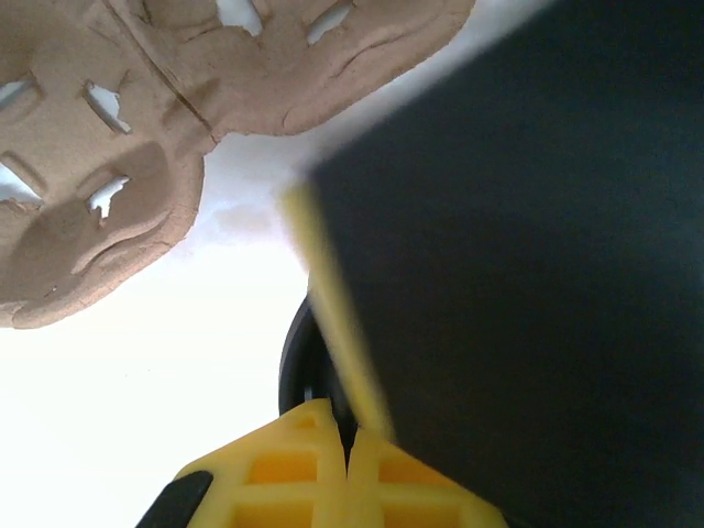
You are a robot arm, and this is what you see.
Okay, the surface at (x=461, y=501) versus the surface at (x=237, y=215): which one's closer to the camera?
the surface at (x=461, y=501)
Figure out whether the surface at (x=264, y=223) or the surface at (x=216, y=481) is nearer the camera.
the surface at (x=216, y=481)
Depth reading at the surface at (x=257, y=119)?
approx. 13.7 cm
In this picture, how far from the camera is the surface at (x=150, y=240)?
approx. 14.4 cm
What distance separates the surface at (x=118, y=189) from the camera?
approx. 17.7 cm
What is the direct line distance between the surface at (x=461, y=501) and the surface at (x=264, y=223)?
approx. 15.2 cm
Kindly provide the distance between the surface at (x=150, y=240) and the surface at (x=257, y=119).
approx. 5.4 cm
